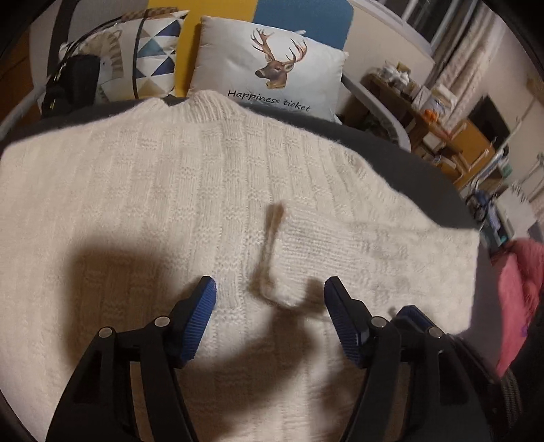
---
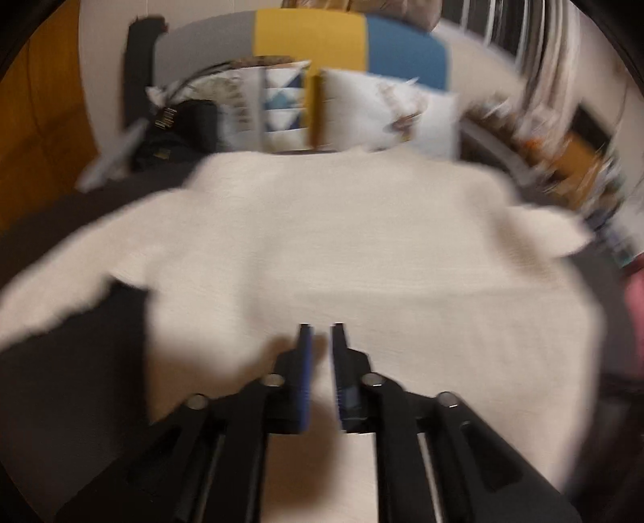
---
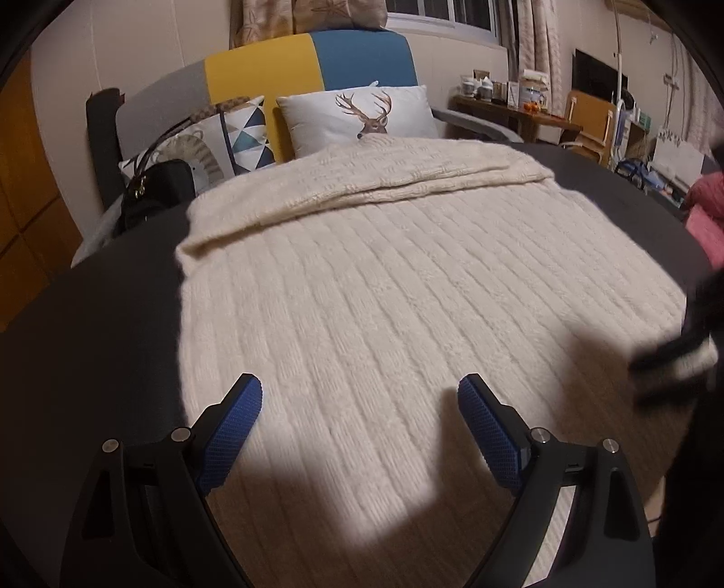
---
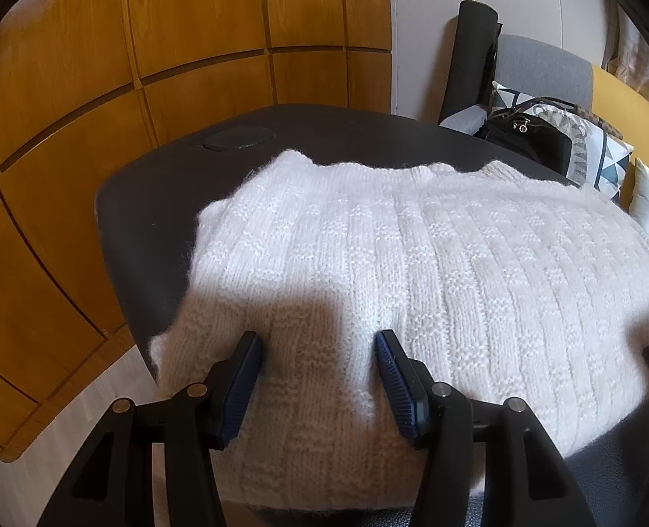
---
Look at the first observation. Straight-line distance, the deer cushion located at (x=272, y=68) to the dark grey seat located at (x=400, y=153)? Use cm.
about 43.0 cm

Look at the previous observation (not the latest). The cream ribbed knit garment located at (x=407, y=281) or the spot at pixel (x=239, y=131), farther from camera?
the spot at pixel (x=239, y=131)

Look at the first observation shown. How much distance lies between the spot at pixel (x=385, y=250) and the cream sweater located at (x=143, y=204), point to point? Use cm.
about 19.1 cm

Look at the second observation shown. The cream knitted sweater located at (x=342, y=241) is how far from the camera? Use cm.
about 21.8 cm

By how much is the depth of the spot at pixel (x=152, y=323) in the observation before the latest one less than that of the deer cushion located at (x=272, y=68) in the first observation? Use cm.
27.1 cm

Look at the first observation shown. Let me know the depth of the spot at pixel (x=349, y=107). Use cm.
about 108.3 cm

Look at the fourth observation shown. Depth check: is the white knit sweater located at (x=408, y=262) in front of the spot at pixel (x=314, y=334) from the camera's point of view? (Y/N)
N

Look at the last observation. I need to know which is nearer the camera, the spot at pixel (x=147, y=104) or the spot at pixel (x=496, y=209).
the spot at pixel (x=496, y=209)

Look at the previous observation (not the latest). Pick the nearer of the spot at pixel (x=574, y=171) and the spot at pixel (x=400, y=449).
the spot at pixel (x=400, y=449)

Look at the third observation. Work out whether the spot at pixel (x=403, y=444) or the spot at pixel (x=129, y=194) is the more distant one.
the spot at pixel (x=129, y=194)

